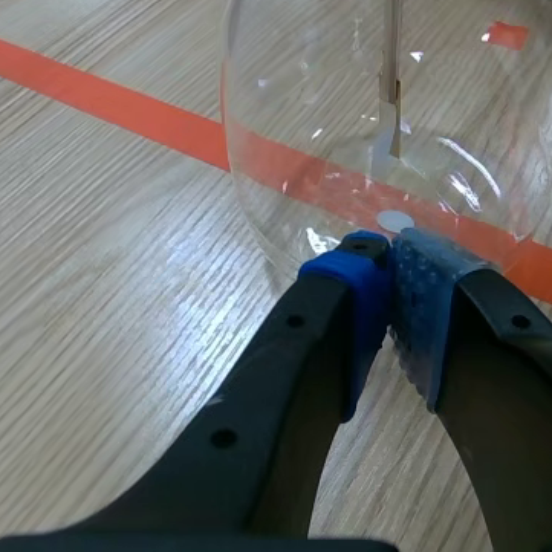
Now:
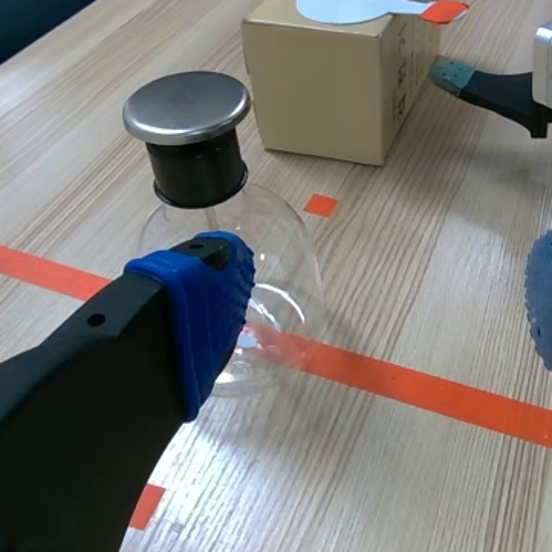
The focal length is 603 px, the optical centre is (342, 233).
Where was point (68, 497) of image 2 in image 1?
on the gripper
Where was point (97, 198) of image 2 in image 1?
[173, 2]
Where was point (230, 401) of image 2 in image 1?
hidden
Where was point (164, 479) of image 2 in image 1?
hidden
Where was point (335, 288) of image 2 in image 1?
[546, 155]
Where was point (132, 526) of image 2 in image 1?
hidden
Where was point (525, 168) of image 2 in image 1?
out of view
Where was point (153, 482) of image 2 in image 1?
hidden
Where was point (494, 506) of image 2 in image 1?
out of view
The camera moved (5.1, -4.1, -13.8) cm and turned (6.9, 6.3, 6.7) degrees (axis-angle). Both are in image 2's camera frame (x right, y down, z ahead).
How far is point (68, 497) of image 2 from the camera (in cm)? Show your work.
In image 1: it moves with the camera, so can't triangulate
Depth by eye ≈ 8.1 cm
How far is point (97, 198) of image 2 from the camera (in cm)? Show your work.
In image 1: (173, 2)
Lens distortion: small
With the camera's turn undone = (173, 2) rotated by (-6.9, -6.3, -6.7) degrees = (85, 99)
Shift in y = 99 − 198 = -99 px
Pixels from centre = 99 − 233 = -134 px
Depth = (focal length × move down − pixels from centre × move ahead) / shift = (603 × (-4.1) − (-134) × (-13.8)) / (-99) = (-2472.3 − 1849.2) / (-99) = -4321.5 / (-99) = 43.7 cm
